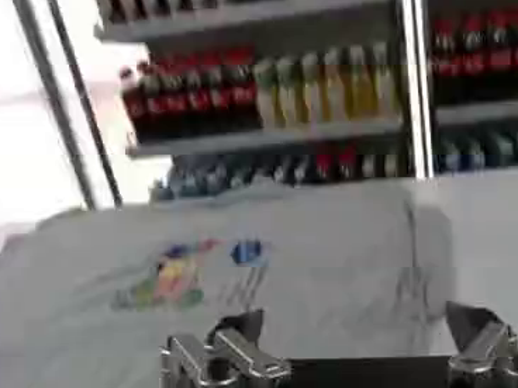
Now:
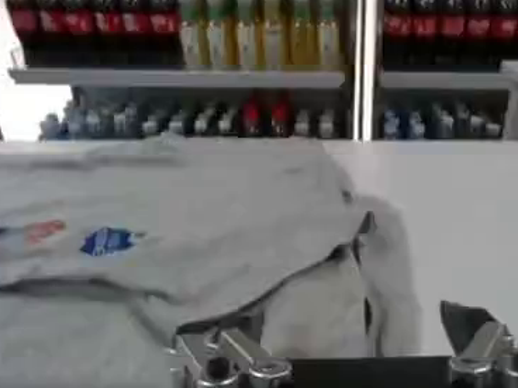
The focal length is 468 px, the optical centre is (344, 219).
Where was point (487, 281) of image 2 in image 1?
[502, 285]
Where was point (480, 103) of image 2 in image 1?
out of view
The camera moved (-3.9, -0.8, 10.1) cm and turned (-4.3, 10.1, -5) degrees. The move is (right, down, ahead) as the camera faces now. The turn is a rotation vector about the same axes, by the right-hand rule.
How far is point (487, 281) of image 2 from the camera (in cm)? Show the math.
Same point in image 1: (502, 285)
Lens distortion: small
With the camera's turn undone = (502, 285) rotated by (4.3, -10.1, 5) degrees = (409, 257)
Shift in x = 409 - 487 = -78 px
Pixels from centre = 409 - 344 = 65 px
Depth = (focal length * move right - pixels from centre * move ahead) / shift = (468 * (-3.9) - 65 * 10.1) / (-78) = (-1825.2 - 656.5) / (-78) = -2481.7 / (-78) = 31.8 cm
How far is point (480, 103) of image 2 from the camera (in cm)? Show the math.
Same point in image 1: out of view, so can't triangulate
Depth by eye ≈ 146.5 cm
